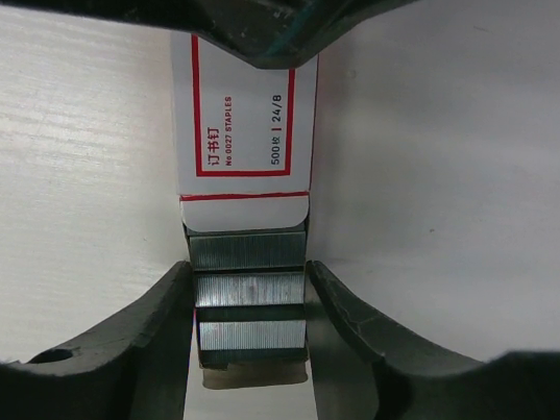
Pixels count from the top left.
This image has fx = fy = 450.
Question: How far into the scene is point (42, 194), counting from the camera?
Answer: 0.135 m.

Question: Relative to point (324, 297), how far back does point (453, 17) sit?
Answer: 0.020 m.

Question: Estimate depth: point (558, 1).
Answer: 0.131 m.

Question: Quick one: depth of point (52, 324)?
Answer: 0.153 m.

